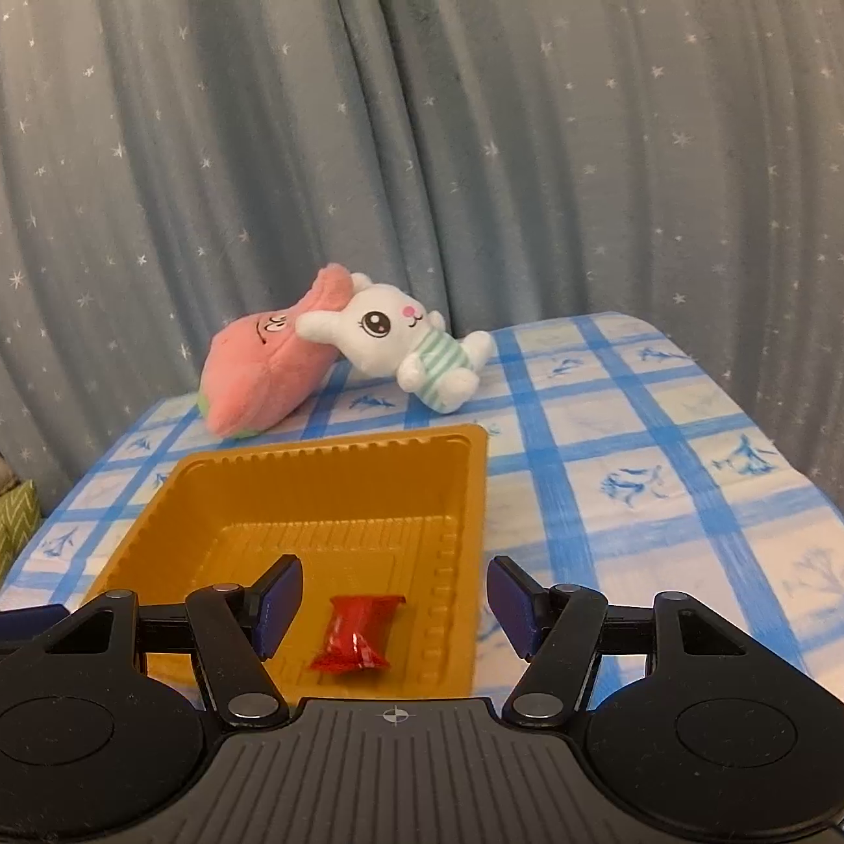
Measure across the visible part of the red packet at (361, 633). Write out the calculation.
Actual size ≈ 3.6 cm
Edges: (328, 625), (386, 640)
Size in the image = √((386 − 328)² + (640 − 625)²) = 60 px
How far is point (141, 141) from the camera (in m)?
0.581
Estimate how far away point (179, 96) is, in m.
0.536
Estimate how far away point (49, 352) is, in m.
0.761
